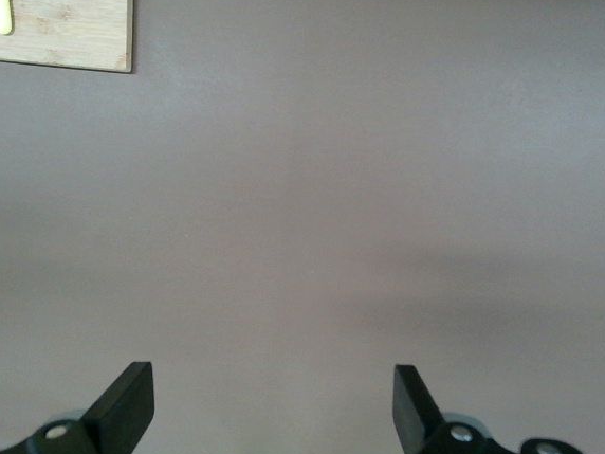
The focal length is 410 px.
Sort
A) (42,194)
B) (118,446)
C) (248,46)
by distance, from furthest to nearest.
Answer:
(42,194), (248,46), (118,446)

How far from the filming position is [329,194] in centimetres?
58.2

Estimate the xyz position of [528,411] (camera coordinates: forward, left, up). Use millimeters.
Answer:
(644, -359, -293)

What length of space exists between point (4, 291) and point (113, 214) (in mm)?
215

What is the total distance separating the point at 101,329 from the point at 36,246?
15.7 cm

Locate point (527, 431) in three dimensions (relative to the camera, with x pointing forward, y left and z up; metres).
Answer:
(0.652, -0.361, -0.328)

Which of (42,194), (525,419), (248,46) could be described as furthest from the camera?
(525,419)

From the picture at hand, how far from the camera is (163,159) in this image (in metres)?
0.58

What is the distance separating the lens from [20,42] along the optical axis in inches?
21.12

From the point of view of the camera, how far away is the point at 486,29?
534 millimetres

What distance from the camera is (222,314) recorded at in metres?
0.62

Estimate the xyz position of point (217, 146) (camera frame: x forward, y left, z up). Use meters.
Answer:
(0.571, 0.119, 0.112)

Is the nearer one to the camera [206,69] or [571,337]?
[206,69]

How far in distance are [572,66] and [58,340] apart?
0.84 m

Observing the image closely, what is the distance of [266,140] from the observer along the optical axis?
568 mm

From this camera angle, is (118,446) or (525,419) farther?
(525,419)

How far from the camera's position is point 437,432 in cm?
11.1

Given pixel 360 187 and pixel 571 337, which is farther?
pixel 571 337

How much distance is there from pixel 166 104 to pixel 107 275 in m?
0.27

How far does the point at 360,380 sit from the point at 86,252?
459mm

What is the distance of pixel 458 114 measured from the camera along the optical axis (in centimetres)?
55.7

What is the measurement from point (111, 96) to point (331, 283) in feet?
1.33

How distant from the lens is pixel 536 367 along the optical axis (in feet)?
2.06
